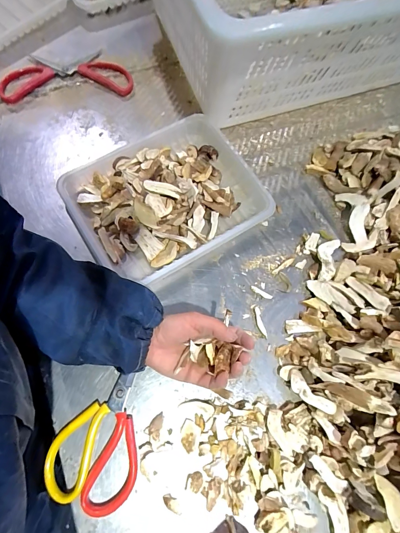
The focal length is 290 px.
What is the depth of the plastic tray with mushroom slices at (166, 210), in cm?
42.3
